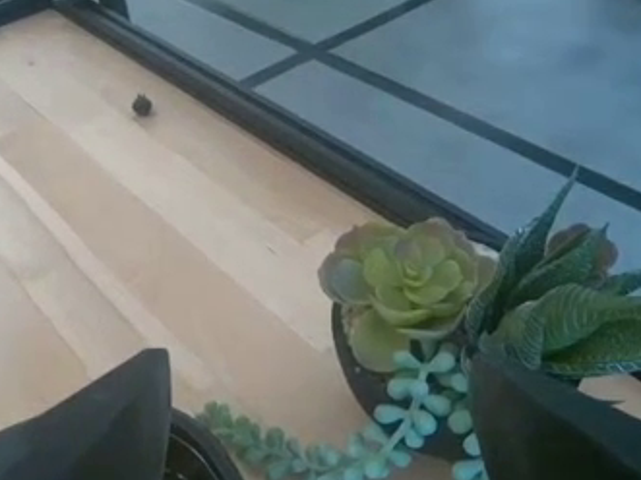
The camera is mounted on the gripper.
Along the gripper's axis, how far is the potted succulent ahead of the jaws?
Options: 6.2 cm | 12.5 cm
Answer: 12.5 cm
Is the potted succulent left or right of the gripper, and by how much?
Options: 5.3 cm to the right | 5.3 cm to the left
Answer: 5.3 cm to the right
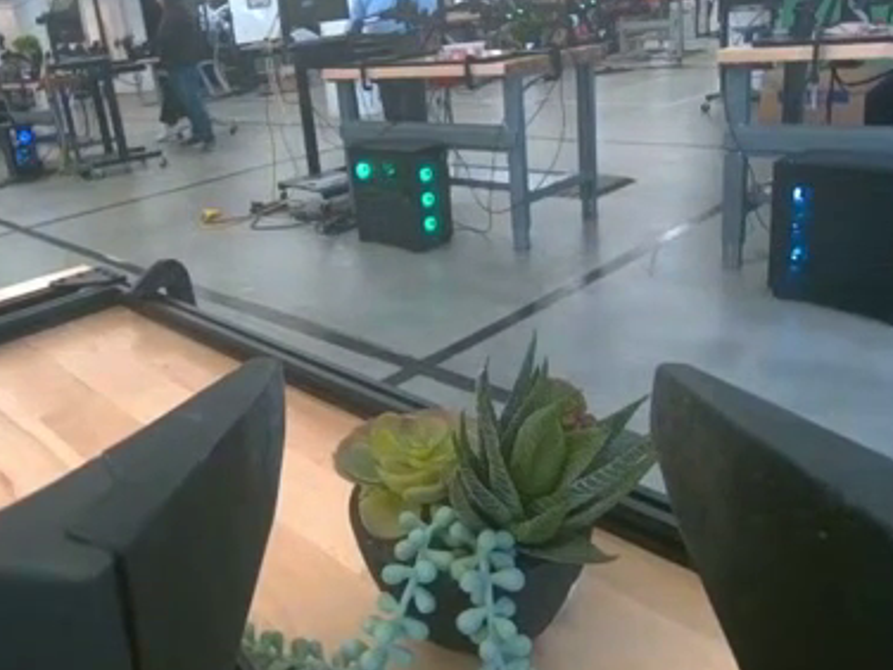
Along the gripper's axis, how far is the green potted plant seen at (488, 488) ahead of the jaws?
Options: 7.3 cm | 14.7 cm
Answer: 14.7 cm
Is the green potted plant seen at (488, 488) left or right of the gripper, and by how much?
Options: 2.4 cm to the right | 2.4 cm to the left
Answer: 2.4 cm to the right
